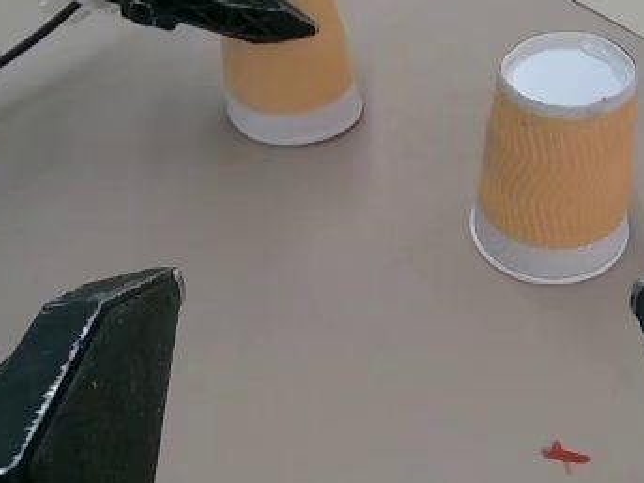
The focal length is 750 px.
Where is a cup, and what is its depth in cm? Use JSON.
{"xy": [552, 198], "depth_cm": 29.4}
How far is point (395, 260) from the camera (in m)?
0.32
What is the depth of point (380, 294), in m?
0.31
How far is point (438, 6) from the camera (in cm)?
48.1
